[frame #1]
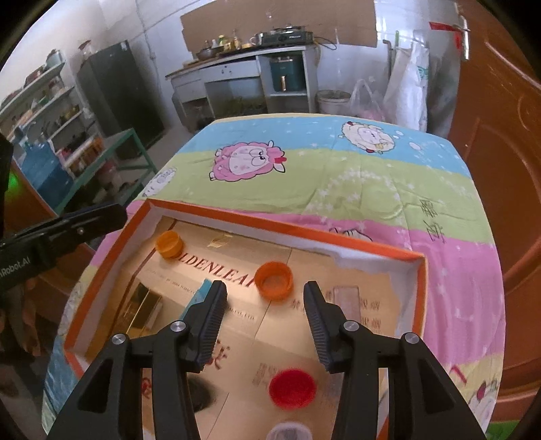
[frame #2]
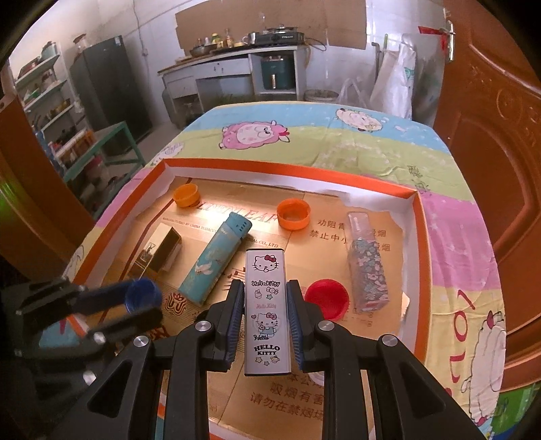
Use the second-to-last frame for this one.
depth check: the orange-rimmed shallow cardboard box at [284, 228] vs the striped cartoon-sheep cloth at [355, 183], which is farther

the striped cartoon-sheep cloth

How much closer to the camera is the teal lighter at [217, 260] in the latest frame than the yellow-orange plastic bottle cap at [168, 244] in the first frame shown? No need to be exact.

5 centimetres

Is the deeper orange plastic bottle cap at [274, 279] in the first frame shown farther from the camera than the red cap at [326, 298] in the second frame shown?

yes

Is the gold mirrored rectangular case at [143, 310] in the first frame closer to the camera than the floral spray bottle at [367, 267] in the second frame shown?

no

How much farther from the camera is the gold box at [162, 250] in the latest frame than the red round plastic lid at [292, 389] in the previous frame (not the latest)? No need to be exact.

6 centimetres

